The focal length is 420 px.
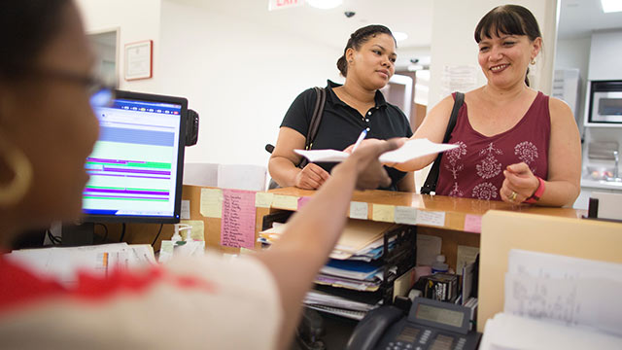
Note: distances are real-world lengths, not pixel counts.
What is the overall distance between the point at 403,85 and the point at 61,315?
7658 mm

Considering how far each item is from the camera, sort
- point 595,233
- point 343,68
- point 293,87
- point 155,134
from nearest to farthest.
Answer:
point 595,233 < point 155,134 < point 343,68 < point 293,87

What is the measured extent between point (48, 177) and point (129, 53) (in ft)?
15.7

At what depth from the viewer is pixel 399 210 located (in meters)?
0.91

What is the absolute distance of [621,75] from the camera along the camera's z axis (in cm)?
487

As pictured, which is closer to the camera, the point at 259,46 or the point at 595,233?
the point at 595,233

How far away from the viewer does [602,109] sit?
16.4 feet

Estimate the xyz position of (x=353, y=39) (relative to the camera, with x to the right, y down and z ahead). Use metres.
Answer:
(0.20, -0.64, 1.97)

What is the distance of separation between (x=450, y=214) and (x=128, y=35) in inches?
185

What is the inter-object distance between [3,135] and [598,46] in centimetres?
617

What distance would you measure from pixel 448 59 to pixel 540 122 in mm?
2073

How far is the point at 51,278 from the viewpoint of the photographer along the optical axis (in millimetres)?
356

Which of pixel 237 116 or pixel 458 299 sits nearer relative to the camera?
pixel 458 299

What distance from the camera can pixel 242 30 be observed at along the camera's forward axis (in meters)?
5.57

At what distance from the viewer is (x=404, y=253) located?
40.5 inches

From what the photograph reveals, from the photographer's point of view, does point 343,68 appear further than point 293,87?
No

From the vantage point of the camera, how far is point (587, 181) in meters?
4.72

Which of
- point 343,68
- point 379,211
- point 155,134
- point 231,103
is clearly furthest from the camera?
point 231,103

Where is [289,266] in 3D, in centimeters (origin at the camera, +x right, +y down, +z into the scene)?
(-2, 10, 45)

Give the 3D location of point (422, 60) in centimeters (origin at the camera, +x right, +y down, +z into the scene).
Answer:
(186, -191, 704)

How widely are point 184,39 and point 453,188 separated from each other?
4206 mm

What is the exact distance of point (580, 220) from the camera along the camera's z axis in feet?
2.39

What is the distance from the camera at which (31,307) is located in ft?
1.03
